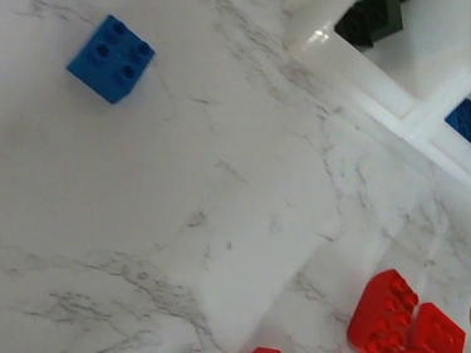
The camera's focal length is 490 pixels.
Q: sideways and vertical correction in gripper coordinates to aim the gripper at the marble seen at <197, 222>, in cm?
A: Move 1.6 cm to the left and 10.4 cm down.
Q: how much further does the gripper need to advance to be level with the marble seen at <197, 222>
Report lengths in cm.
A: About 14.9 cm along the axis.
